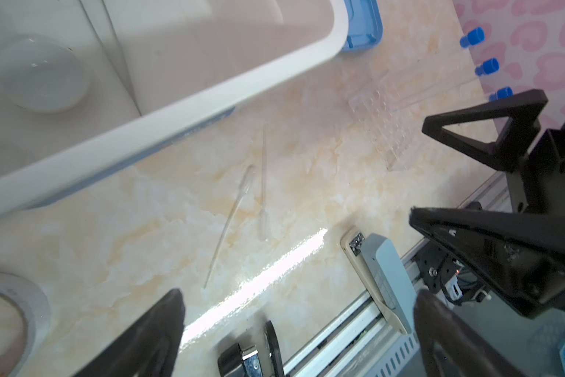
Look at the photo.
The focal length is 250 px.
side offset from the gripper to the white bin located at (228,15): 7.6 centimetres left
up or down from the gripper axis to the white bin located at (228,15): up
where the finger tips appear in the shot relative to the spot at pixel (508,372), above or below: above
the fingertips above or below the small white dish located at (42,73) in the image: below
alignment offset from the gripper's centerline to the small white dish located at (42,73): 23.9 centimetres left / 5.2 centimetres up
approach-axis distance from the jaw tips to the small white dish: 18.6 centimetres
